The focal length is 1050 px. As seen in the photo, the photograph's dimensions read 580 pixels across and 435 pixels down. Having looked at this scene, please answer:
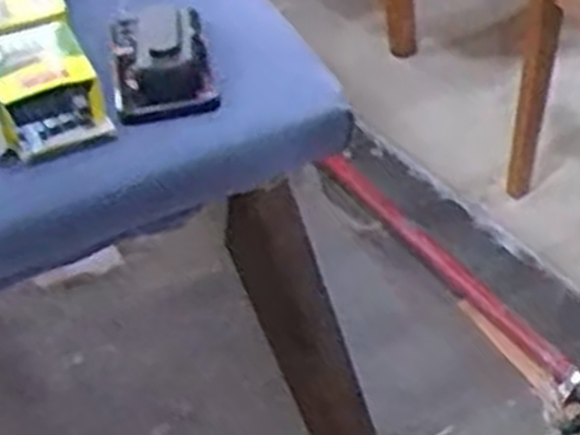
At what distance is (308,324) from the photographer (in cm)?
100.6

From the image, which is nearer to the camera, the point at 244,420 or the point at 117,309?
the point at 244,420

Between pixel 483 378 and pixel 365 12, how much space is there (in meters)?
1.296

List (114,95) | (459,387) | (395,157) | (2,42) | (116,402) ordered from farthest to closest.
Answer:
(395,157) → (116,402) → (459,387) → (2,42) → (114,95)

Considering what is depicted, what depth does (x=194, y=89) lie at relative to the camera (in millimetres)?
864

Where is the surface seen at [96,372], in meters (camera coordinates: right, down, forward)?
(-0.335, 0.269, 1.825)

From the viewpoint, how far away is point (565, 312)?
5.364 ft

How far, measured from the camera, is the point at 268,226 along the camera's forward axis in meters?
0.945

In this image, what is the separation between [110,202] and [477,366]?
0.992 m

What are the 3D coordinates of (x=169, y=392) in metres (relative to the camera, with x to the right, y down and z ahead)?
(-0.200, 0.288, 1.729)

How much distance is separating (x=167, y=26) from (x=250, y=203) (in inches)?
6.53

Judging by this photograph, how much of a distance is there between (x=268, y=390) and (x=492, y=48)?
1.104 meters

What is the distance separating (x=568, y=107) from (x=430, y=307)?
62.6 centimetres

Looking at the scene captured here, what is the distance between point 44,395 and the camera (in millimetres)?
1841

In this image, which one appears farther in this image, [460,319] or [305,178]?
[460,319]

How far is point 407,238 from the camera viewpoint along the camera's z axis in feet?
6.064

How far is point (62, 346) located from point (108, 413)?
185 millimetres

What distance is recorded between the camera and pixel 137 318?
1.909 m

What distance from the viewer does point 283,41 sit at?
104.4 centimetres

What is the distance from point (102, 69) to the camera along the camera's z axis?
0.915 m

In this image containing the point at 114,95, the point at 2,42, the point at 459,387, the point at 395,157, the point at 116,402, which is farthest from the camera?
the point at 395,157

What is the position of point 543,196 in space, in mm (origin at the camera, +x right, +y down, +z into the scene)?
(475, -40, 1952)

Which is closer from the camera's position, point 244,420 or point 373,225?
point 244,420
